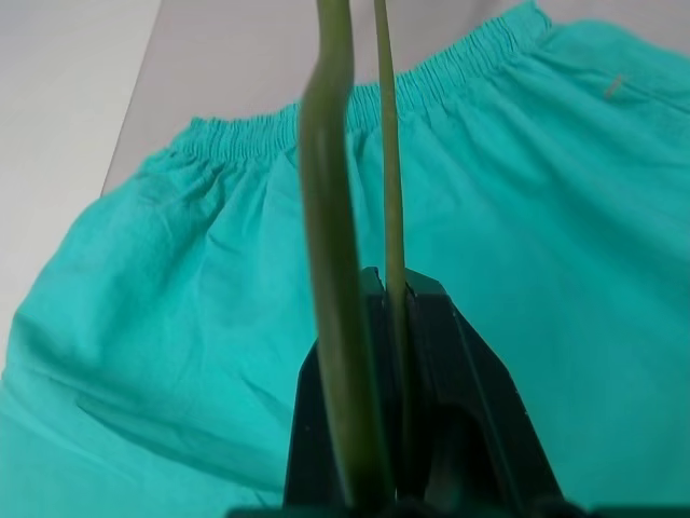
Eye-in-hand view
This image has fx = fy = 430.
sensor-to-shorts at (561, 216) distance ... 168mm.
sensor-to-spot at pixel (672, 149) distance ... 160mm.
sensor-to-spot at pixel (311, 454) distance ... 61mm.
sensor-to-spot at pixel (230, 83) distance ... 313mm.
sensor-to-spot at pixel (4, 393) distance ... 200mm.
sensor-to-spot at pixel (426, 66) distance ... 221mm.
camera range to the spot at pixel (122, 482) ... 170mm.
